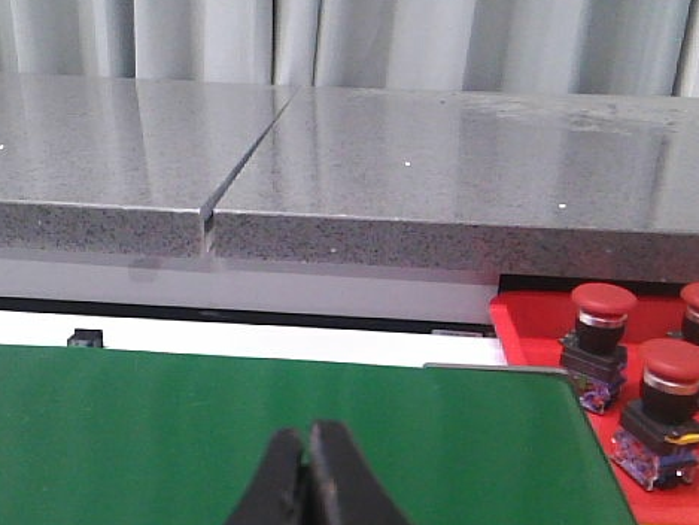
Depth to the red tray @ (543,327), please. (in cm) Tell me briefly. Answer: In camera coordinates, the red tray @ (543,327) has a depth of 55.2 centimeters.
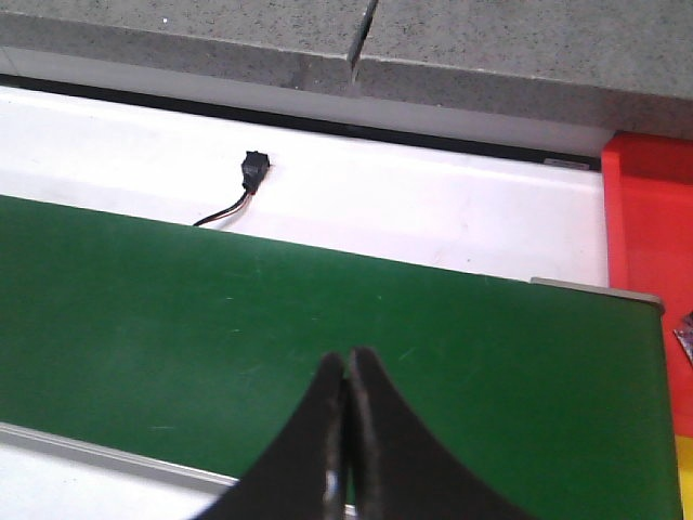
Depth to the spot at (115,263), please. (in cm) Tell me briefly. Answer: In camera coordinates, the spot at (115,263) has a depth of 34.3 centimeters.
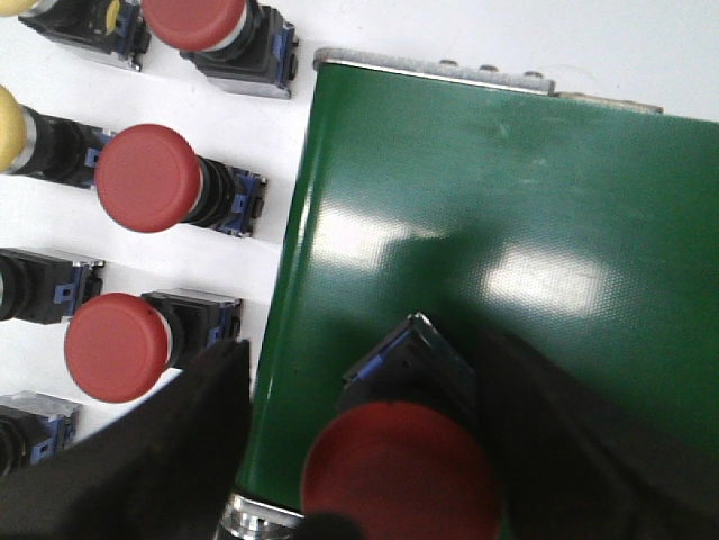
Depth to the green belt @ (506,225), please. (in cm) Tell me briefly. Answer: In camera coordinates, the green belt @ (506,225) has a depth of 17.7 centimeters.
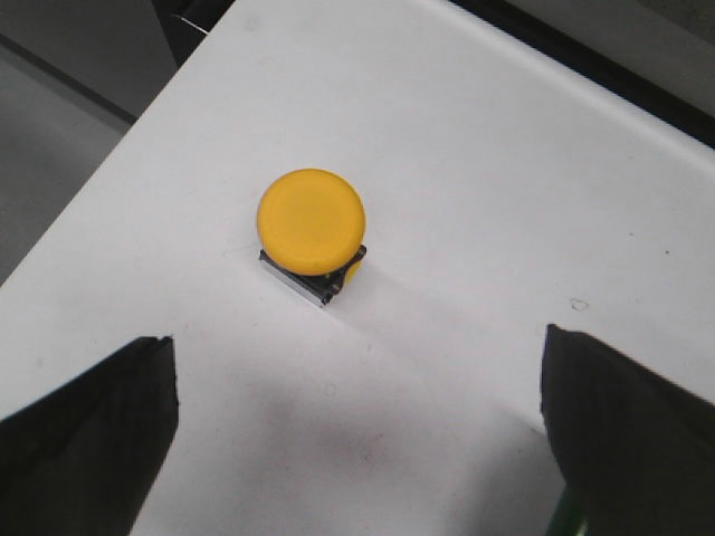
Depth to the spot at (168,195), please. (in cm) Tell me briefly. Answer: In camera coordinates, the spot at (168,195) has a depth of 26.7 centimeters.
